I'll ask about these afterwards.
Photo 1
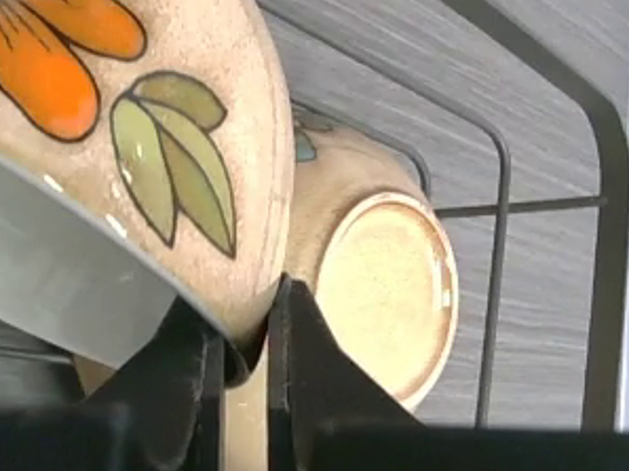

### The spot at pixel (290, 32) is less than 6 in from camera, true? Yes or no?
no

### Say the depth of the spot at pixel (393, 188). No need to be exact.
approx. 9 in

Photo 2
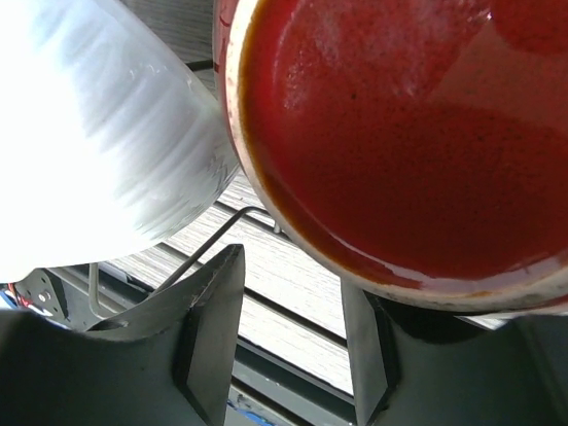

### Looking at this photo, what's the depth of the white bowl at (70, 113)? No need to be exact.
approx. 3 in

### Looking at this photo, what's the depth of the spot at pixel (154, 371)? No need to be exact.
approx. 2 in

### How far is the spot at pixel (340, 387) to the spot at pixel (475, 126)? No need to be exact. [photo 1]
approx. 13 in

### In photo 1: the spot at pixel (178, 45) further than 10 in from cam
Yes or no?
no

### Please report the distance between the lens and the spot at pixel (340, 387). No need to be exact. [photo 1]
approx. 3 in

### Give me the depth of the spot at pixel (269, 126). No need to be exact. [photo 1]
approx. 5 in

